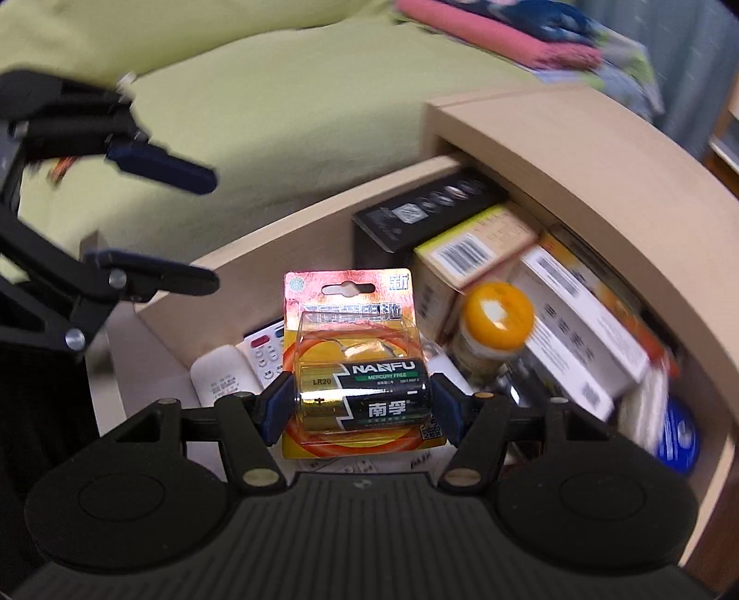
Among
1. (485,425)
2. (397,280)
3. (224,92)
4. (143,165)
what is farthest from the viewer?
(224,92)

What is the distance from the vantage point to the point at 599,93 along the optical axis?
30.7 centimetres

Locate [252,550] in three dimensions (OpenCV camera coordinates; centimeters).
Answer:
(-1.6, 3.6, 3.8)

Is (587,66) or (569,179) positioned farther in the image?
(587,66)

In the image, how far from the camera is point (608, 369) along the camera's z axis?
17.3 cm

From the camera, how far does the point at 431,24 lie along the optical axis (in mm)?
655

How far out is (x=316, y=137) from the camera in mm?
352

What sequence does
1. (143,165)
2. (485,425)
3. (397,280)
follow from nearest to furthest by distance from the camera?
(485,425) → (143,165) → (397,280)

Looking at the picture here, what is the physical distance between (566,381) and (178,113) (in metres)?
0.524

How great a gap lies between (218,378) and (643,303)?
285 millimetres

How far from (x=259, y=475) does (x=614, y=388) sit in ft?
0.706

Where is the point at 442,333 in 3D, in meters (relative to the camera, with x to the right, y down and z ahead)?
(0.049, 0.021, 0.214)

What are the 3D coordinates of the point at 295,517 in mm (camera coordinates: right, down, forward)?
(-11, 35, 47)

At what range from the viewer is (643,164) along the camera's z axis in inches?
8.08

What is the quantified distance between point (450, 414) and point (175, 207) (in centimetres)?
33.5

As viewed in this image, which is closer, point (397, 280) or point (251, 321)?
point (397, 280)

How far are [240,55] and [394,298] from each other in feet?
2.180

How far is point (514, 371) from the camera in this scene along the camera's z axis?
18.8 centimetres

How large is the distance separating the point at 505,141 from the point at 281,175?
0.809 feet

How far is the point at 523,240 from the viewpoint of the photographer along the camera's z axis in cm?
20.5

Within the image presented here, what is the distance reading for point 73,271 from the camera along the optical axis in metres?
0.083

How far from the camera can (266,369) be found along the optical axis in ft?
0.695

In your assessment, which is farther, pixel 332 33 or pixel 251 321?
pixel 332 33
